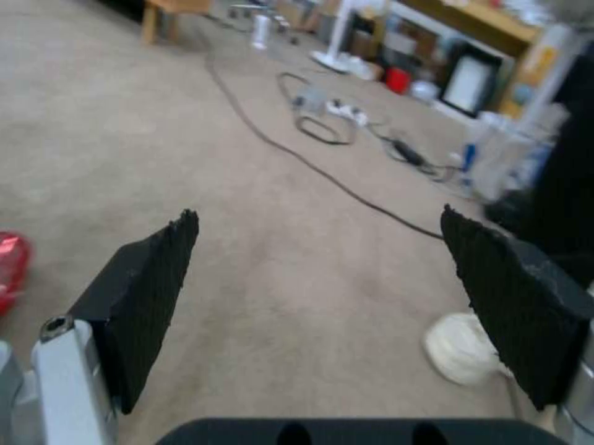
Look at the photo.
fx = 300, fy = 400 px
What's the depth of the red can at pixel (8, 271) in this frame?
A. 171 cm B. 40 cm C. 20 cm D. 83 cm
B
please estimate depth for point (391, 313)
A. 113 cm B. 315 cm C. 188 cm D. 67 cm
D
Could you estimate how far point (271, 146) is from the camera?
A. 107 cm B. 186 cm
A
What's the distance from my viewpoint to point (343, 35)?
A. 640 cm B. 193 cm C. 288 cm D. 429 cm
C
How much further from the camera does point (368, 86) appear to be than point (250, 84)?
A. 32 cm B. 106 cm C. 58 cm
B
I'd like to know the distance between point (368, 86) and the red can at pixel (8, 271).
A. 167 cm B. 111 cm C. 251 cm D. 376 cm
C
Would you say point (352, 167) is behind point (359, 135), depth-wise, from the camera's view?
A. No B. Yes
A
